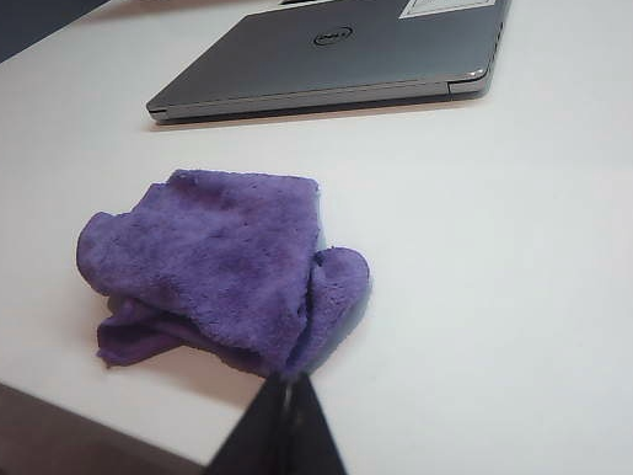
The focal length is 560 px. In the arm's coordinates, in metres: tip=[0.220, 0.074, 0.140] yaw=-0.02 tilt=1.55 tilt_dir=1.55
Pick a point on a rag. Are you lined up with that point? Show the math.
Rag: pixel (220, 267)
Going straight down, the gripper lands: below the image
Gap right in the image ~ -0.081 m
Gap up in the image ~ 0.152 m
Image right, in the arm's axes = (cos(yaw), sin(yaw)) = (cos(-0.02), sin(-0.02)) = (1.000, -0.020)
Image up, in the arm's axes = (-sin(yaw), cos(yaw)) = (0.020, 1.000)
Move = gap right * image right + gap up * image up = -0.081 * (1.000, -0.020) + 0.152 * (0.020, 1.000) = (-0.078, 0.154) m
Target = tip + move = (0.220, 0.074) + (-0.078, 0.154) = (0.142, 0.228) m
Length of the move = sqrt((-0.078)**2 + 0.154**2) = 0.173 m
Lined up (within 0.02 m)? 0.173 >= 0.02, so no
